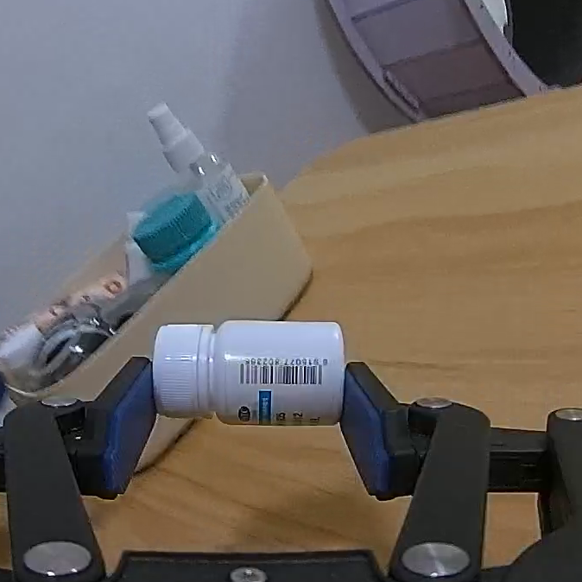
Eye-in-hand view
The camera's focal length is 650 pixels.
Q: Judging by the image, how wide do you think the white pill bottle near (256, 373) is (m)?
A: 0.025 meters
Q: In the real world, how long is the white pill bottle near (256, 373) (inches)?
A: 1.7 inches
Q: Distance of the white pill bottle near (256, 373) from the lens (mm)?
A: 145 millimeters
